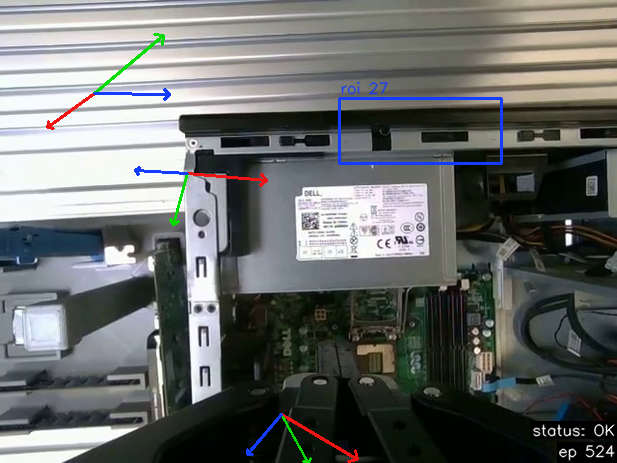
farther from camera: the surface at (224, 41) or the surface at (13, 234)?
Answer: the surface at (224, 41)
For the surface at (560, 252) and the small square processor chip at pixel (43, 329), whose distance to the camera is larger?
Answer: the surface at (560, 252)
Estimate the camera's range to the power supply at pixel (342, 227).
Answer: roughly 22.3 cm
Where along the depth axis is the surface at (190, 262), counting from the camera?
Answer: roughly 20.6 cm
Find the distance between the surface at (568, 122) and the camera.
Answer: roughly 21.4 cm
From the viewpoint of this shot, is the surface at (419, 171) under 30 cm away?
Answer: yes
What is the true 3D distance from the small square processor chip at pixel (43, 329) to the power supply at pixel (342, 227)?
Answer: roughly 19.5 cm
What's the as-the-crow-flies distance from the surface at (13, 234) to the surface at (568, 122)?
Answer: roughly 34.0 cm
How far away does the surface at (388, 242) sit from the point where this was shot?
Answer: roughly 22.4 cm
